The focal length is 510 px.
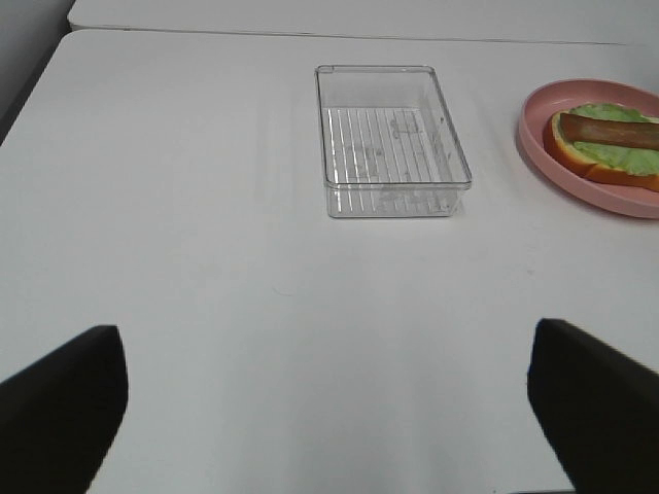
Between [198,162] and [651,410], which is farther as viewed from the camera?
[198,162]

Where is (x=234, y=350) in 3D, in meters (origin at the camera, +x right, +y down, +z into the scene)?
(-0.069, 0.094, 0.379)

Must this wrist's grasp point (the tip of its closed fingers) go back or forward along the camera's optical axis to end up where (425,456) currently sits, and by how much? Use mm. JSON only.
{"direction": "forward", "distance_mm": 216}

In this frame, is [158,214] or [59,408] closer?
[59,408]

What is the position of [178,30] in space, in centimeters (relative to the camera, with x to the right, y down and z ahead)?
(-19.6, -25.5, 67.3)

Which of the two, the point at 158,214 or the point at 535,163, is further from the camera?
the point at 535,163

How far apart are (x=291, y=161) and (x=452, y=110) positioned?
20.8 centimetres

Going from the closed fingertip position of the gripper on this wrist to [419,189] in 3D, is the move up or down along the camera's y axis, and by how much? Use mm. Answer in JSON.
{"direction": "up", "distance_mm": 62}

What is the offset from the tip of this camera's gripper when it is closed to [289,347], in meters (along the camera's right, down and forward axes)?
(-0.028, 0.061, 0.262)

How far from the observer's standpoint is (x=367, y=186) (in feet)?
1.442

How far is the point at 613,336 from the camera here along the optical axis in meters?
0.406

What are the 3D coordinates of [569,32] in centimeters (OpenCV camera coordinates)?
(34.5, -27.4, 73.1)

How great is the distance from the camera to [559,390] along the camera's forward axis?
0.109 metres

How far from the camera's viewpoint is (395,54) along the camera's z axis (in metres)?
0.668

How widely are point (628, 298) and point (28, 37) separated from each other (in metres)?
0.714

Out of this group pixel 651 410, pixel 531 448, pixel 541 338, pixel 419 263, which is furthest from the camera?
pixel 419 263

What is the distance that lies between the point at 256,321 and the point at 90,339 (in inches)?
11.59

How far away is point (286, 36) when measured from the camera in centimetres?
68.2

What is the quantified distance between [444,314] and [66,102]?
45.7 centimetres

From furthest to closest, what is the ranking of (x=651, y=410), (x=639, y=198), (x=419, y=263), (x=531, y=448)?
(x=639, y=198)
(x=419, y=263)
(x=531, y=448)
(x=651, y=410)

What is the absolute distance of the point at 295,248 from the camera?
1.464ft

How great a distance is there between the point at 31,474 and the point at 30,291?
36.6 centimetres

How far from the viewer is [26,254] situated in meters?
0.425

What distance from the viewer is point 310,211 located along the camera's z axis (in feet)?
1.564

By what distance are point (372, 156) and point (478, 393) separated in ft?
0.857

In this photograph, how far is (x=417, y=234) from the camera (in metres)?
0.466

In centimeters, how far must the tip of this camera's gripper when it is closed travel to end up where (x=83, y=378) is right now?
5.2
